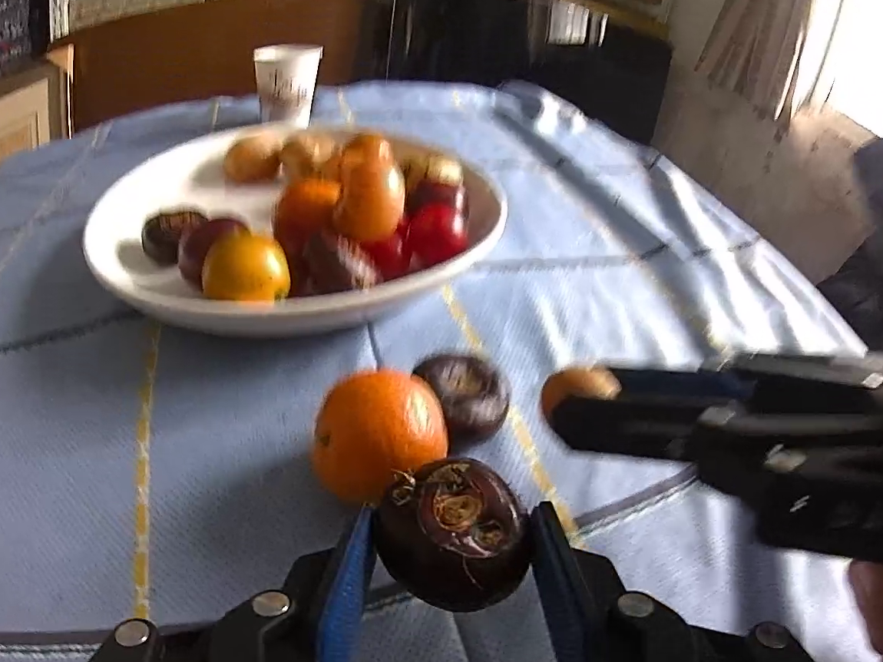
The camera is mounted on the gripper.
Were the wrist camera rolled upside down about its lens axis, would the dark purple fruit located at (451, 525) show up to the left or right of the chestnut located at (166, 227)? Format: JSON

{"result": "left"}

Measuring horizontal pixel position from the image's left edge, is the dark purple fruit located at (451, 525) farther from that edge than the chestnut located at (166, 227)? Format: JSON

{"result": "yes"}

